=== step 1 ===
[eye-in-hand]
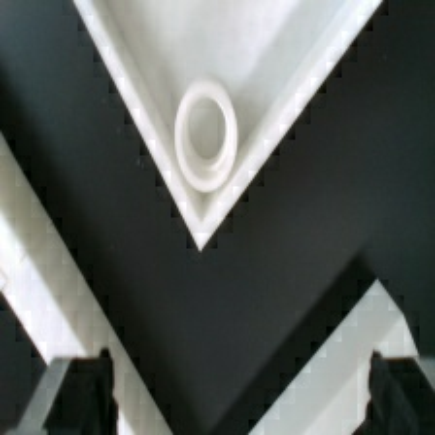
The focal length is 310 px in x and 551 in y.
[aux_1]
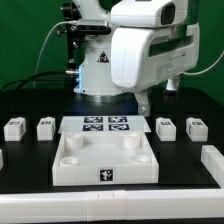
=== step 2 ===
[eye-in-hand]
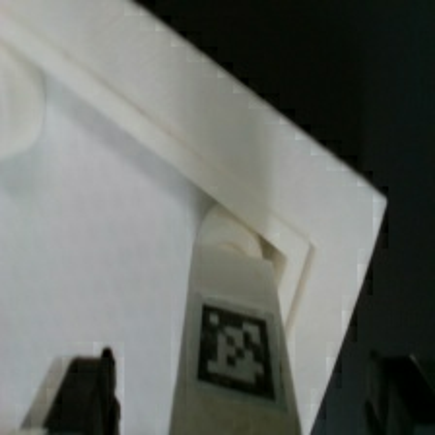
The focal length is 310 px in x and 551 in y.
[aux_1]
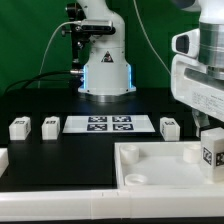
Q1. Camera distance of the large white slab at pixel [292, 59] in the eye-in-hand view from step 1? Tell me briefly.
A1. Estimated at 177 mm.

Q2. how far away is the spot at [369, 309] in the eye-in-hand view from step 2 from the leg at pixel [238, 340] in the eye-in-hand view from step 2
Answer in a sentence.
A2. That's roughly 96 mm.

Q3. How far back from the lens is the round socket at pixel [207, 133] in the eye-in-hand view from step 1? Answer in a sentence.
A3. It's about 183 mm away.

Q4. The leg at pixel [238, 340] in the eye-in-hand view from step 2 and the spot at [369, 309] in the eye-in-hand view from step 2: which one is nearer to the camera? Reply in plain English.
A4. Should be the leg at pixel [238, 340] in the eye-in-hand view from step 2.

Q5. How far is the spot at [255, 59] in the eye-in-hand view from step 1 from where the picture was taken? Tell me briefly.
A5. Depth: 177 mm.

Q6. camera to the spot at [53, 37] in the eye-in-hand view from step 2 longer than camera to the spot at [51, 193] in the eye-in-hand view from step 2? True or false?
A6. false

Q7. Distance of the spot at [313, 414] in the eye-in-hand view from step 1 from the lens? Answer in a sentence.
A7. I'd estimate 187 mm.

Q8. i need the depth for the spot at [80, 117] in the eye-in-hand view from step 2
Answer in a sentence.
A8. It's 147 mm away.

